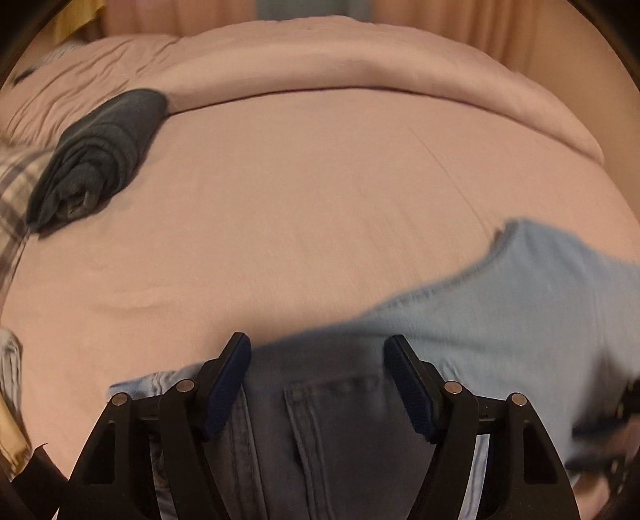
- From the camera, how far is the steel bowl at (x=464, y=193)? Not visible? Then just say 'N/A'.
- N/A
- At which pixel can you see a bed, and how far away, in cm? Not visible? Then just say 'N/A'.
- (x=320, y=180), 18.9 cm
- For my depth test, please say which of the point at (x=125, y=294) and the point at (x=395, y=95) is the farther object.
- I'd go with the point at (x=395, y=95).
